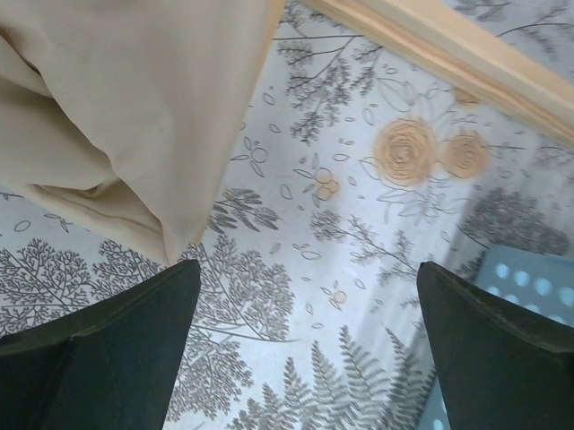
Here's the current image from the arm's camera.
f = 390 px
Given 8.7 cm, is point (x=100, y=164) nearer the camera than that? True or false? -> false
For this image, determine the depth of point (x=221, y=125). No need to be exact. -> about 17 cm
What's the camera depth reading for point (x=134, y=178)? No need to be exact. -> about 16 cm
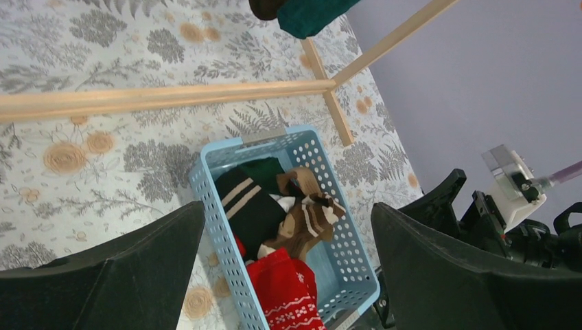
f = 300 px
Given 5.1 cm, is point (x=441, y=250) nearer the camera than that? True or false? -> false
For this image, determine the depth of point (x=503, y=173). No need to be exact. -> about 27 cm
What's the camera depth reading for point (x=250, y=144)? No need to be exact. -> about 41 cm
